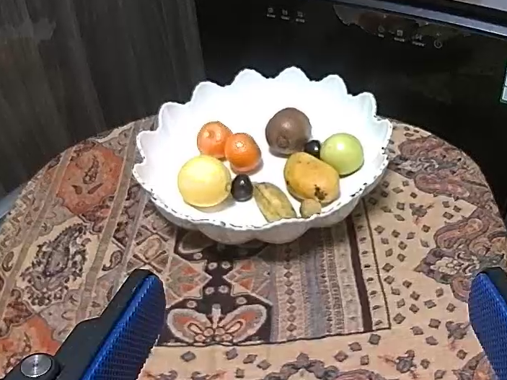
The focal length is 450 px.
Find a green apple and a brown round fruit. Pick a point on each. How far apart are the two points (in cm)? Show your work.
Green apple: pixel (342, 153), depth ≈ 48.7 cm
Brown round fruit: pixel (288, 130), depth ≈ 52.1 cm
Gap across the image ≈ 6.7 cm
Depth gap = 52.1 - 48.7 = 3.4 cm
Distance = √(gap across the image² + depth gap²) = √(6.7² + 3.4²) = 7.5 cm
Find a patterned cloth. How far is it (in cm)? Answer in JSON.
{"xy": [310, 376], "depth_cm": 32.7}
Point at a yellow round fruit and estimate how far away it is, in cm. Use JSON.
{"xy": [203, 181], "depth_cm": 45.3}
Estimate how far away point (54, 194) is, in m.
0.508
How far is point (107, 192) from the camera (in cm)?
51.2
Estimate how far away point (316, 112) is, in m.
0.579
